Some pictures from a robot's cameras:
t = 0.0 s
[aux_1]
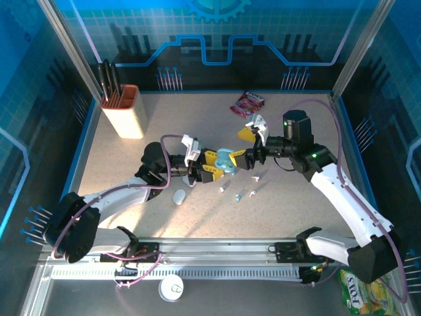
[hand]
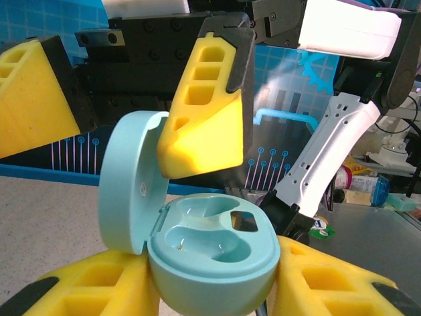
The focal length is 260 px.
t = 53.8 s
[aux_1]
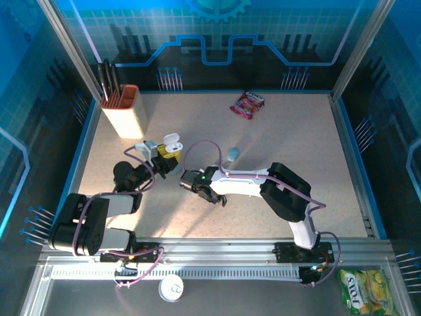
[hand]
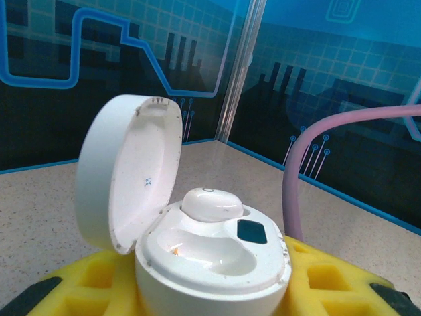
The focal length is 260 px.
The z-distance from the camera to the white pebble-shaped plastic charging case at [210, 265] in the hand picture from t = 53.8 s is 64 mm.
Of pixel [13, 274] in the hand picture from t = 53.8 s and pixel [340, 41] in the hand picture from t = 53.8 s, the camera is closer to pixel [13, 274] in the hand picture from t = 53.8 s.
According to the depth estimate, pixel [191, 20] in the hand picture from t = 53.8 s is 677 mm from the camera.
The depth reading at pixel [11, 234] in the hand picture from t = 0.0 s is 456 mm.
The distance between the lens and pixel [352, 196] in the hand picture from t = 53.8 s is 756 mm.
